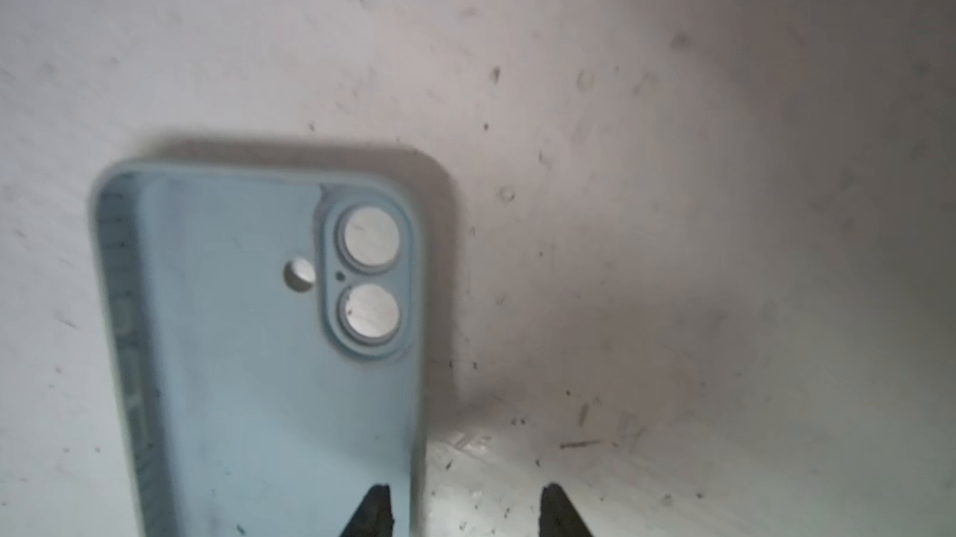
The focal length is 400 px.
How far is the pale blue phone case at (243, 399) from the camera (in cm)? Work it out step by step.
Physical size ≈ 7.6 cm
Opposite edges: (120, 399), (420, 399)
Size in the image = 420 − 120 = 300 px
Distance from the camera = focal length × physical size / size in the image = 400 × 7.6 / 300 = 10.1 cm
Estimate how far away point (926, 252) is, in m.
0.098
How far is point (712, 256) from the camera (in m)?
0.098
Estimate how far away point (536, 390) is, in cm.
10.6
